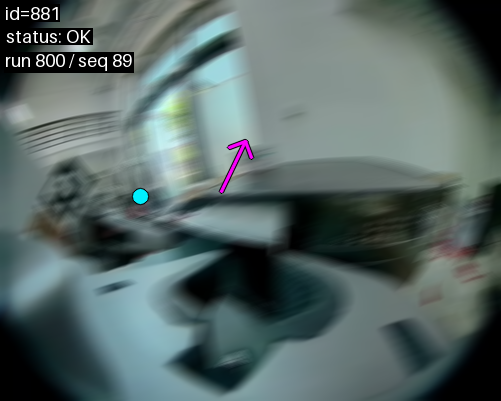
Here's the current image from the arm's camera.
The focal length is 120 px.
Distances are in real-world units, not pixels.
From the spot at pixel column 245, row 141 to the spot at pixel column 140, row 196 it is 102.2 in.
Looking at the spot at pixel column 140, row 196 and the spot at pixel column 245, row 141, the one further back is the spot at pixel column 140, row 196.
